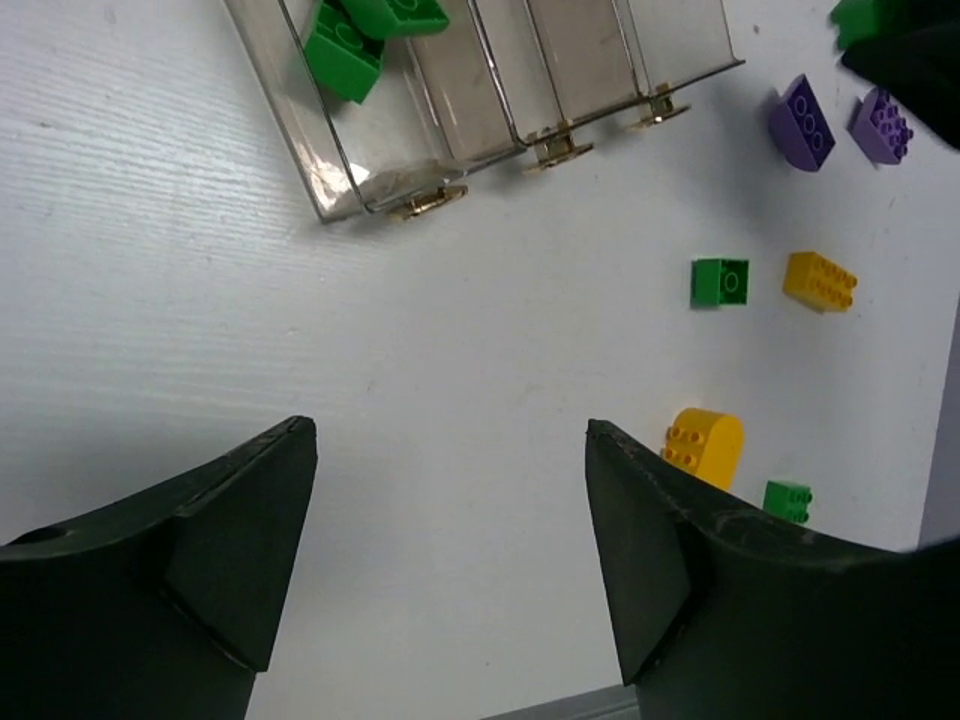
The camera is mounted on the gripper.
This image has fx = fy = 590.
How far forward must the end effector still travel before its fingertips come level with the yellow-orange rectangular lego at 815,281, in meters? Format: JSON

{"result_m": 0.256}

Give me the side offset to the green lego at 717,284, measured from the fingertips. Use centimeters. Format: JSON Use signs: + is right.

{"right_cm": 17.1}

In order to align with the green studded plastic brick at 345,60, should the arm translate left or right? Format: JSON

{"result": "left"}

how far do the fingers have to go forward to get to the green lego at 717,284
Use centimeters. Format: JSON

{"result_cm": 21.1}

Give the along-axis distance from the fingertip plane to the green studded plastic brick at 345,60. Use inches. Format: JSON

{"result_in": 6.7}

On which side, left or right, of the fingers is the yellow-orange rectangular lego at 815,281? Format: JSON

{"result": "right"}

